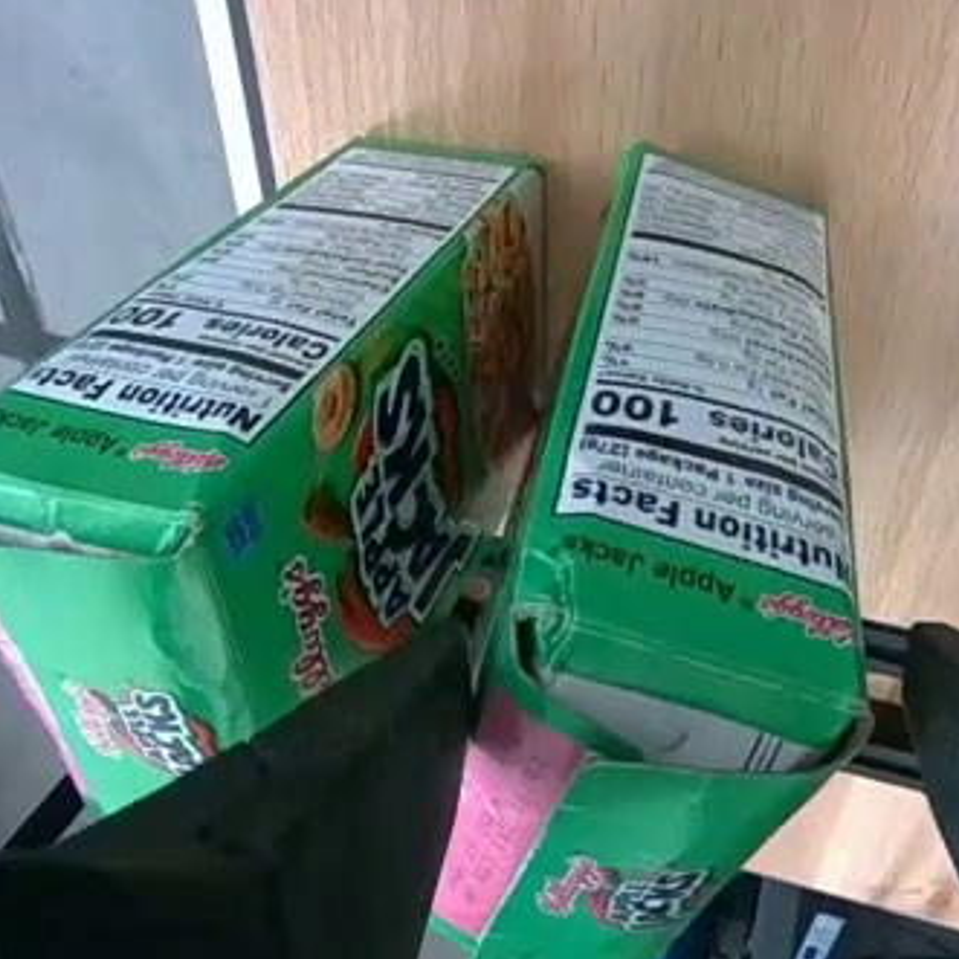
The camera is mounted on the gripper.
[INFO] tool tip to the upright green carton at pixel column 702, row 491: 2.0 centimetres
